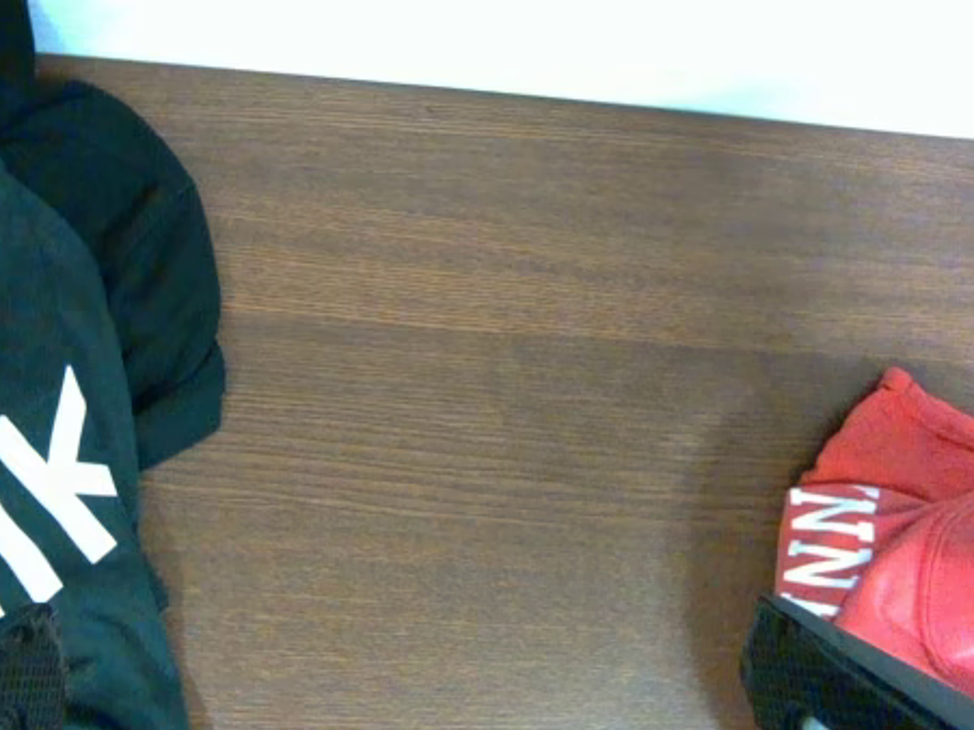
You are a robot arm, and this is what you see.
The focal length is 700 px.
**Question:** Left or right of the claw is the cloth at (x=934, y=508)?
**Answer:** right

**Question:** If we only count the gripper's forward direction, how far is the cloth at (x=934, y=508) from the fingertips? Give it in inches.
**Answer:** 8.6

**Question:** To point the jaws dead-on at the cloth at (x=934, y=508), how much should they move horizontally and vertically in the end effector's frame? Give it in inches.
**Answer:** right 10.4, down 5.3

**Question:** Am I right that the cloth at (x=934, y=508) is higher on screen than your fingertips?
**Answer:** yes

